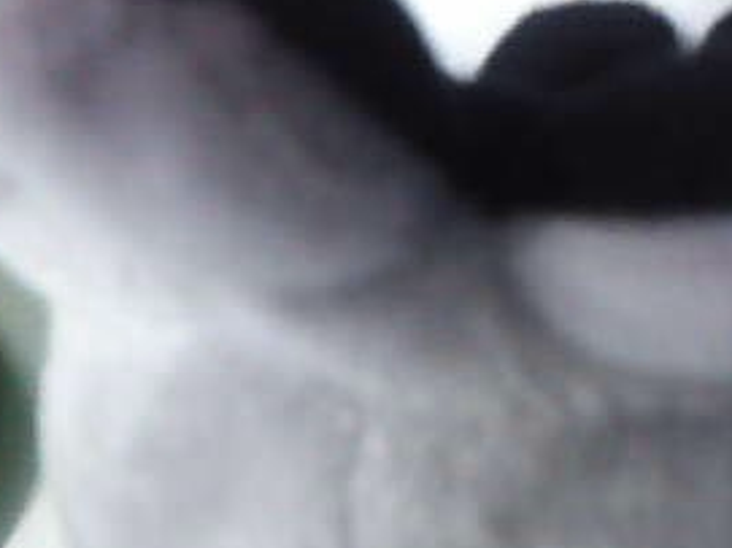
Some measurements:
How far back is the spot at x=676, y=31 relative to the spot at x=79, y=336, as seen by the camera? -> 0.048 metres
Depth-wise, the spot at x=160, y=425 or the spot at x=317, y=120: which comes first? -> the spot at x=317, y=120
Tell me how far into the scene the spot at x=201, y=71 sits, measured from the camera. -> 0.051 metres
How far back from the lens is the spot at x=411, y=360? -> 0.064 metres
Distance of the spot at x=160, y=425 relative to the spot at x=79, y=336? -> 0.008 metres
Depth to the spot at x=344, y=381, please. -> 0.066 metres
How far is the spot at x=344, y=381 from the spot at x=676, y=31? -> 0.074 metres
